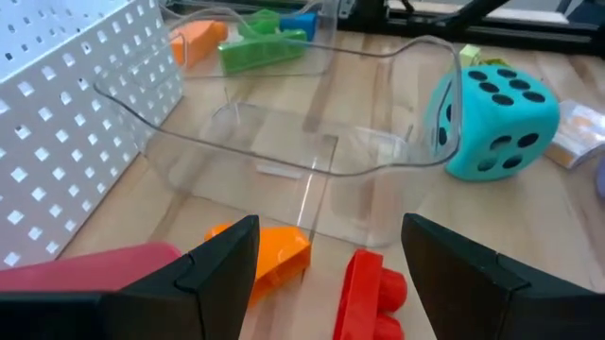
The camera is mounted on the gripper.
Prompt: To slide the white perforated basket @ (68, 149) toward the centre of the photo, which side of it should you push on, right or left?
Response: left

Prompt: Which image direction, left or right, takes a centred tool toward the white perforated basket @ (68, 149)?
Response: left

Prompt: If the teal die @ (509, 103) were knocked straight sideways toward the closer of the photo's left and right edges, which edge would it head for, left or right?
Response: right

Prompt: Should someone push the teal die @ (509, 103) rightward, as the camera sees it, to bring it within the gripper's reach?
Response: no

